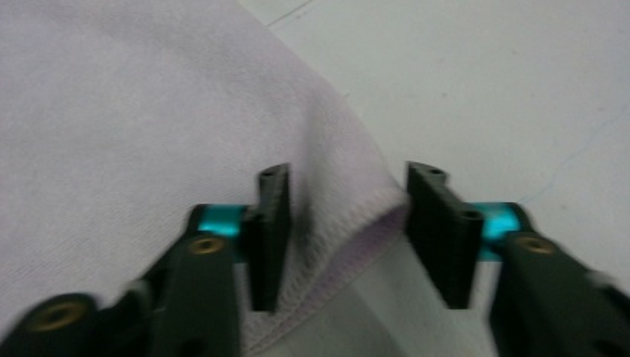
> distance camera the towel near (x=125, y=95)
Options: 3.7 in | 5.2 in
5.2 in
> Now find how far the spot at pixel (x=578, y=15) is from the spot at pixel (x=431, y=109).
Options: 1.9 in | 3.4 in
3.4 in
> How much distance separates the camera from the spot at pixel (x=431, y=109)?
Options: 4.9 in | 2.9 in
4.9 in
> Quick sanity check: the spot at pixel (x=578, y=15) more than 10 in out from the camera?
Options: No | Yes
No
